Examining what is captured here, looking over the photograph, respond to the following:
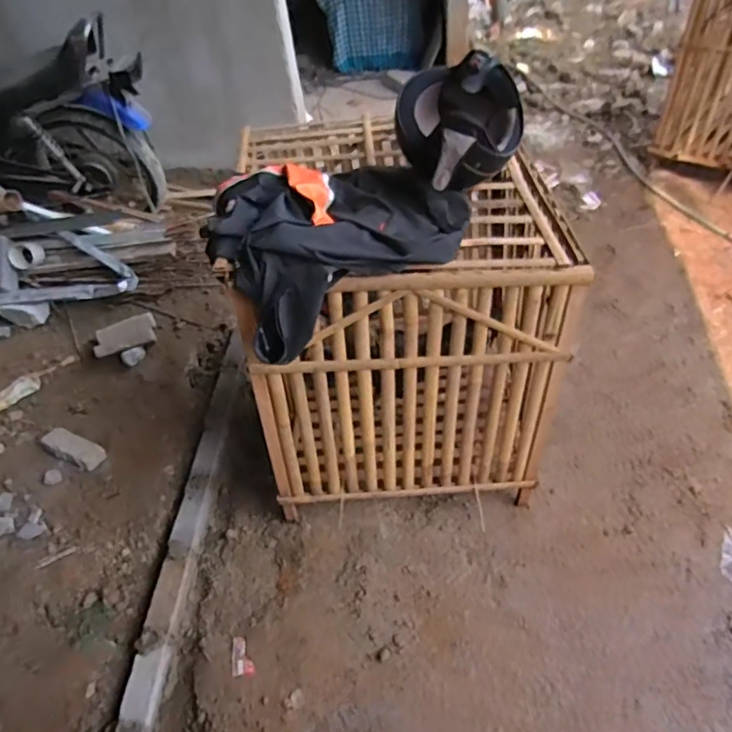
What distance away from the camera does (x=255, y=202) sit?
3.774 ft

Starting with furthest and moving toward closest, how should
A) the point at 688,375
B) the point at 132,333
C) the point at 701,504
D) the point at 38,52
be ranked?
the point at 38,52 > the point at 132,333 > the point at 688,375 > the point at 701,504

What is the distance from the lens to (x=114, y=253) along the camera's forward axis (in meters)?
2.104

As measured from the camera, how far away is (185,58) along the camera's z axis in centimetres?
221.7

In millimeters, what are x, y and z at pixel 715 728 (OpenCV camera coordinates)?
(747, 775, 1173)

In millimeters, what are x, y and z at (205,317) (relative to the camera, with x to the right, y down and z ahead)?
(-615, -186, 2107)

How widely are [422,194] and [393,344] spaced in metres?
0.330

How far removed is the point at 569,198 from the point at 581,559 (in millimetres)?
1576

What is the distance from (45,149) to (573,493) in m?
2.249

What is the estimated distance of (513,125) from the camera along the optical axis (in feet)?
3.797

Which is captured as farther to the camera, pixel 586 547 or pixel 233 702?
pixel 586 547

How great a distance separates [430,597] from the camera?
141.9cm

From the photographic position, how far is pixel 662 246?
2.164 m

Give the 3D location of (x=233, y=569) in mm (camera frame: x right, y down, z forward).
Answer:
(-364, 558, 1505)

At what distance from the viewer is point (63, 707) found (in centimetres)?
126.9

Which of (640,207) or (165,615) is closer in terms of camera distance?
(165,615)

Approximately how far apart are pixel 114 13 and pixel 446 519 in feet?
7.310

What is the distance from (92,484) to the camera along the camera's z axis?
164.8cm

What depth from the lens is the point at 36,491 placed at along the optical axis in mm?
1632

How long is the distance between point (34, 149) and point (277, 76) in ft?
3.283

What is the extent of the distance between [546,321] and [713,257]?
137.4 cm

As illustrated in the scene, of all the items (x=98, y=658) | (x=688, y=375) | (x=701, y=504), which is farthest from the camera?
(x=688, y=375)

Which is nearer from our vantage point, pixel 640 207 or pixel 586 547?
pixel 586 547
